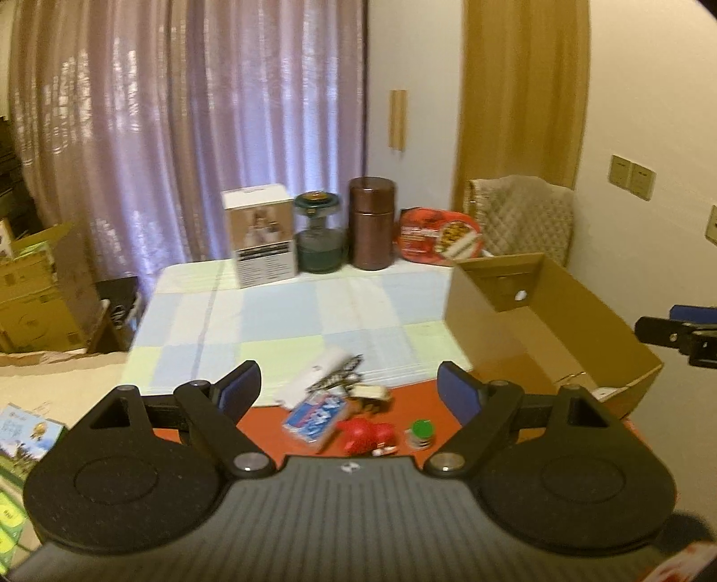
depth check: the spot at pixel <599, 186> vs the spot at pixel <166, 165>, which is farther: spot at pixel <166, 165>
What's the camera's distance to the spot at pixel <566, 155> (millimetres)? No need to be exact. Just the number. 864
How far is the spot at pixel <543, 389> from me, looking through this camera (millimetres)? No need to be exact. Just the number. 331
